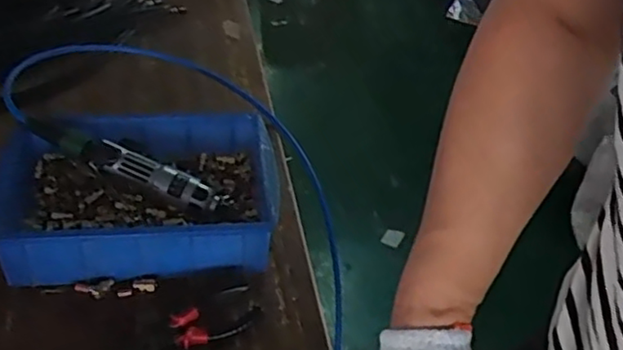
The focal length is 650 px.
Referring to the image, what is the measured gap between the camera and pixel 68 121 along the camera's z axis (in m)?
0.738

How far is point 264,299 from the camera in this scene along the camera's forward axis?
0.693 metres

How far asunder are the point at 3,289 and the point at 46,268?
0.053 metres

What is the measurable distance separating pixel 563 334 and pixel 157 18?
0.871 meters

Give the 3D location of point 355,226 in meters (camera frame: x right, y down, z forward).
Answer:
(0.123, 0.144, 1.829)

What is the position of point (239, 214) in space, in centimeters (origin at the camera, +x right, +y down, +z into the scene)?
(-8.2, 4.5, 74.2)

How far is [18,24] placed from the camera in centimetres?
100.4

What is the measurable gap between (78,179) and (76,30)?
40.0 centimetres

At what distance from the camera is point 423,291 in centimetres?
41.6

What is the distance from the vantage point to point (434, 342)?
39.9 centimetres

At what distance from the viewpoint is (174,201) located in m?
0.724

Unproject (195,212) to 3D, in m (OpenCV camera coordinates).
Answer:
(-0.129, 0.042, 0.725)

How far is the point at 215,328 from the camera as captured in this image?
64.9cm

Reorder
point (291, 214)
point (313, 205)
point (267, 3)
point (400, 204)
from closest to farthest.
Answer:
point (291, 214)
point (313, 205)
point (400, 204)
point (267, 3)

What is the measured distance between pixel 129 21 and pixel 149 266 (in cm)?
53.0

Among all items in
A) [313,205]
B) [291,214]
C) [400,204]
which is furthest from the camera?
[400,204]

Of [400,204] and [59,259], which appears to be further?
[400,204]

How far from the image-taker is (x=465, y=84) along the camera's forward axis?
0.434 metres

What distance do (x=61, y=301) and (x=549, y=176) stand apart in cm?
49.6

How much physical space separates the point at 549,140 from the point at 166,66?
2.185 feet

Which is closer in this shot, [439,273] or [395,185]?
[439,273]

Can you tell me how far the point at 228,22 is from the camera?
3.738 feet

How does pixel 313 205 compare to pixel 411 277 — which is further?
pixel 313 205
